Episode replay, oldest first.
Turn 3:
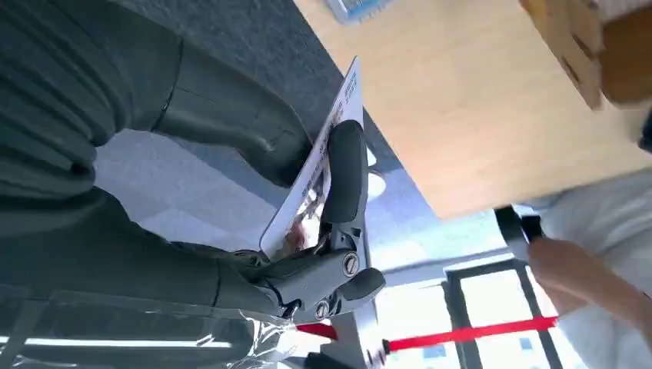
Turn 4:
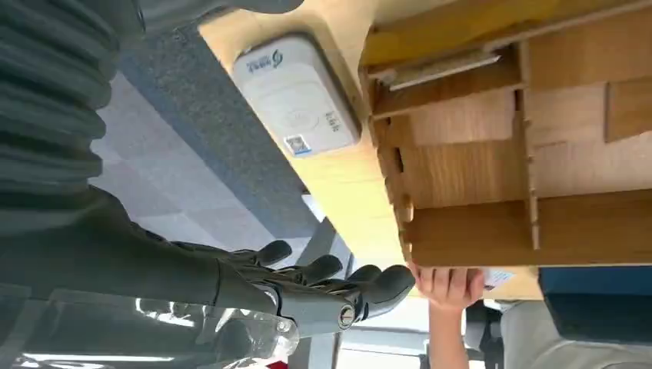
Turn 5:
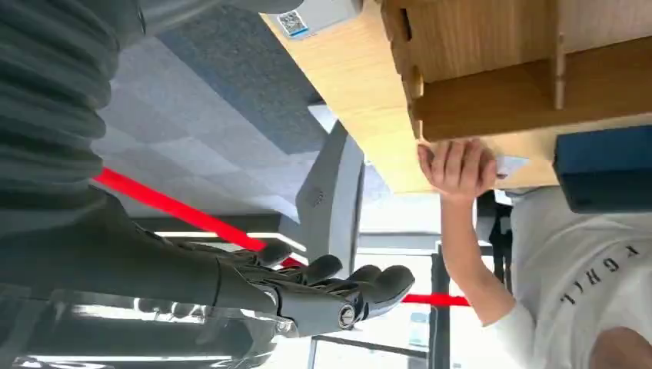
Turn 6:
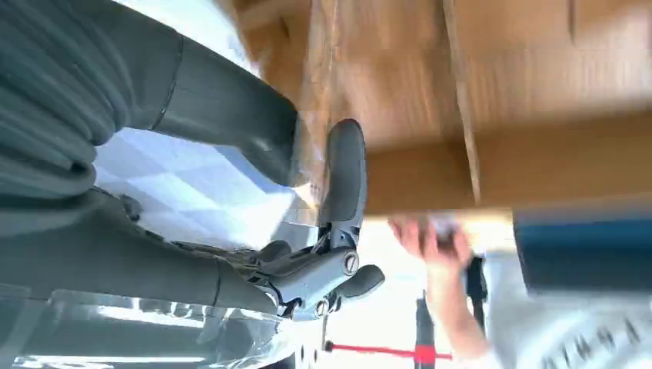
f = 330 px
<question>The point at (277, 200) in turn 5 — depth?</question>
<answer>3.06 m</answer>
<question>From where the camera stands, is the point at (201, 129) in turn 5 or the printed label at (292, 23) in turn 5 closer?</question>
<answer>The printed label at (292, 23) in turn 5</answer>
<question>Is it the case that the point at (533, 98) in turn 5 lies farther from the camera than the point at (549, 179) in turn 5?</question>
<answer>No</answer>
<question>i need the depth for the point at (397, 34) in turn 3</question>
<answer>0.28 m</answer>
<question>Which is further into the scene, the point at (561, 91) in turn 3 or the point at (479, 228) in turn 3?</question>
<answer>The point at (479, 228) in turn 3</answer>
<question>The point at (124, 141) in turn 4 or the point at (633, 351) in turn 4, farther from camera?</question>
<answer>The point at (124, 141) in turn 4</answer>
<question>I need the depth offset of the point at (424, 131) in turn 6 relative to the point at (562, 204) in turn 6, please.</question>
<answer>0.05 m</answer>
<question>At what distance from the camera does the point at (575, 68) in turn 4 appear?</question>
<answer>0.21 m</answer>
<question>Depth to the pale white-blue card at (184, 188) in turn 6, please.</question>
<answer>2.30 m</answer>
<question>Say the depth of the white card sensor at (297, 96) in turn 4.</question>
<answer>0.30 m</answer>
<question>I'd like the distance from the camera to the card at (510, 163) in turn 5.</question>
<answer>0.55 m</answer>
